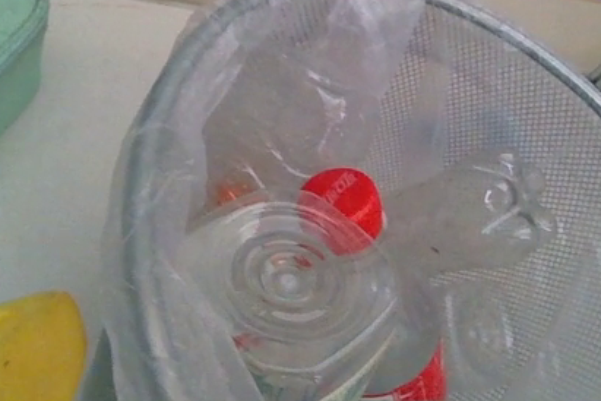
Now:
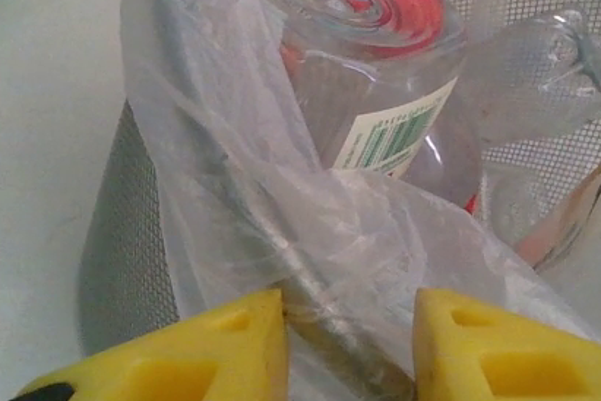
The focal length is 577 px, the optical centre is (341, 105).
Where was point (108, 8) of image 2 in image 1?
[111, 132]
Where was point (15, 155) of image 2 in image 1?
[35, 286]
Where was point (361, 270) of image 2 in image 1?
out of view
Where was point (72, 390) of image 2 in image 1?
on the gripper
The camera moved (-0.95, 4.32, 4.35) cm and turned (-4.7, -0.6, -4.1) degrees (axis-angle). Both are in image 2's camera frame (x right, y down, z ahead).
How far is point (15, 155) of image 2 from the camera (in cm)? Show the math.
In image 1: (35, 286)
Lens distortion: small
With the camera's turn undone = (35, 286) rotated by (4.7, 0.6, 4.1) degrees = (39, 213)
Parallax in y = 213 - 155 = 58 px
Pixels from centre = 213 - 105 = 108 px
Depth = (focal length * move down - pixels from centre * move ahead) / parallax = (577 * 4.32 - 108 * 4.35) / 58 = (2492.64 - 469.8) / 58 = 2022.84 / 58 = 34.9 cm
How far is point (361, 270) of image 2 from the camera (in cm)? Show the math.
In image 1: out of view, so can't triangulate
Depth: about 8.8 cm
